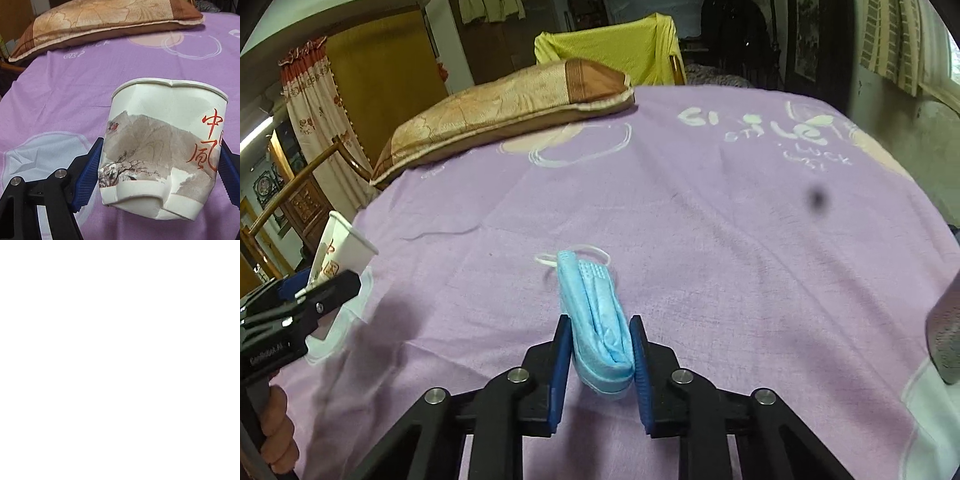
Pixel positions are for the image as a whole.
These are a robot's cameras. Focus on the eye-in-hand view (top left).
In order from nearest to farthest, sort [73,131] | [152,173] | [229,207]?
[152,173] → [229,207] → [73,131]

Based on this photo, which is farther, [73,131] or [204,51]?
[204,51]

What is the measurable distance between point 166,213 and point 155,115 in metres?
0.06

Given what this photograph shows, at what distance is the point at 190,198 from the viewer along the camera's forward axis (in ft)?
0.27

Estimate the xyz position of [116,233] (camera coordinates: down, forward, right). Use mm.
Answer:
(112, 141, -10)

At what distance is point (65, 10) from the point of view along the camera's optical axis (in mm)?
402

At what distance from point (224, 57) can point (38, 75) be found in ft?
1.37

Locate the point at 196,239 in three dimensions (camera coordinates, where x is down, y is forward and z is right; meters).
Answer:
(0.117, 0.120, 0.061)

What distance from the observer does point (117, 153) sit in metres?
0.10

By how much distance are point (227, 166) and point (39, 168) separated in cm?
21.1

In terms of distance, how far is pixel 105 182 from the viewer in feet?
0.32

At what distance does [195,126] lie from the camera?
0.09m

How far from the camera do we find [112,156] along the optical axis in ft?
0.33

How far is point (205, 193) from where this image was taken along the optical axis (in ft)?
0.28

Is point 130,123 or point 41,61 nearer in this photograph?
point 130,123

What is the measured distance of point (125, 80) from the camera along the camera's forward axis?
0.29 metres

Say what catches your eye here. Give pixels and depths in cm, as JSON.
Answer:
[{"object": "brown pillow", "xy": [104, 17], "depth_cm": 39.4}, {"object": "crumpled paper cup", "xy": [160, 138], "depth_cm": 9.8}]

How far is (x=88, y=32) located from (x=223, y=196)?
0.44m
